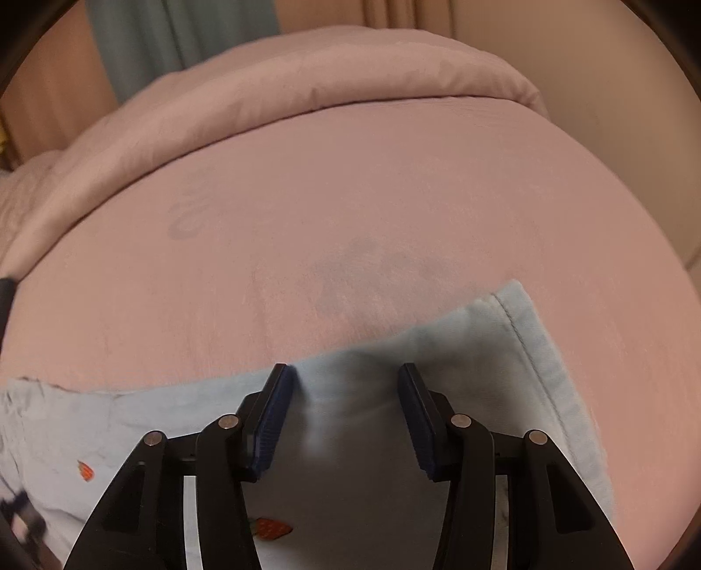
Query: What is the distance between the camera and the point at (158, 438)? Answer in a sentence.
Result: The depth at the point at (158, 438) is 6.3 centimeters.
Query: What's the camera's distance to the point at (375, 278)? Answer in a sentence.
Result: From the look of it, the point at (375, 278) is 15.1 centimeters from the camera.
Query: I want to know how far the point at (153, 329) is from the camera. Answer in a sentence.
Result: The range from the camera to the point at (153, 329) is 15.4 centimeters.
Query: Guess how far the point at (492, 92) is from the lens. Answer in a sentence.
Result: The distance from the camera to the point at (492, 92) is 32.0 centimeters.
